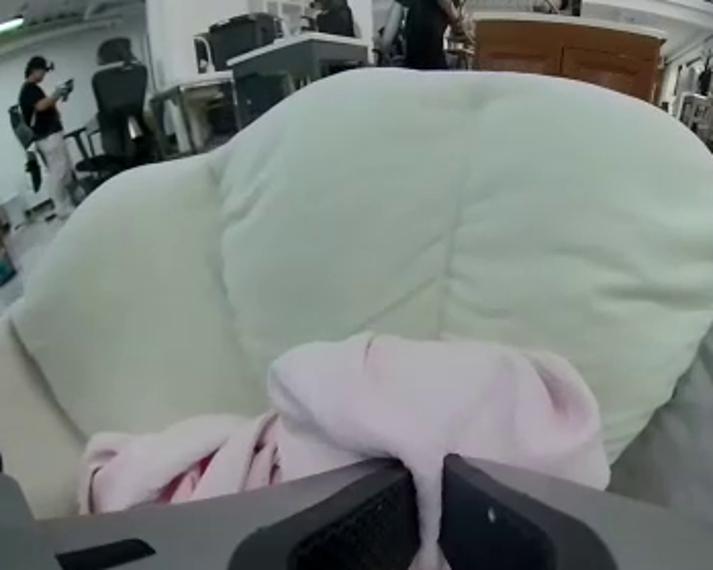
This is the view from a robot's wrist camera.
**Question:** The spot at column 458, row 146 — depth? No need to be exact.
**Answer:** 20 cm

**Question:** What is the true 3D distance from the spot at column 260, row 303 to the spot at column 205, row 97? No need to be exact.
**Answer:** 253 cm

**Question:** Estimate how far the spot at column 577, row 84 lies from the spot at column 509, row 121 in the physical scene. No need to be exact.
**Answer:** 7 cm

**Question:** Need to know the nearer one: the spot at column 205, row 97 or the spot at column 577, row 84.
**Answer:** the spot at column 577, row 84

